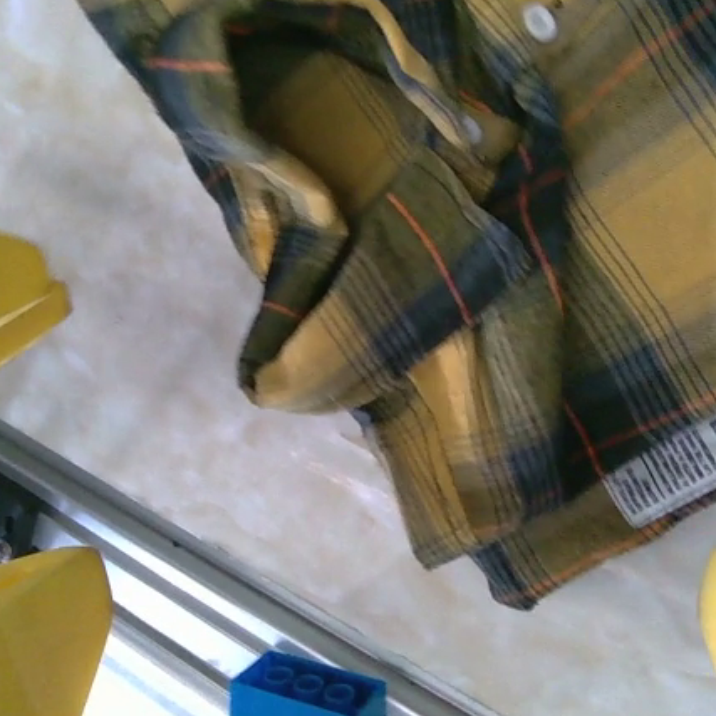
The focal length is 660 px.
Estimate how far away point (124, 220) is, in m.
0.346
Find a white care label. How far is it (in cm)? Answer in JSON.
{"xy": [705, 456], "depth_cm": 22.0}
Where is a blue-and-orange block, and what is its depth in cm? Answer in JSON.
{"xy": [290, 691], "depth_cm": 28.9}
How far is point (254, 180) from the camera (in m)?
0.244
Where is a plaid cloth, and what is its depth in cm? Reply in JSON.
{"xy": [622, 232], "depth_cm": 21.2}
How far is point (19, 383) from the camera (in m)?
0.383
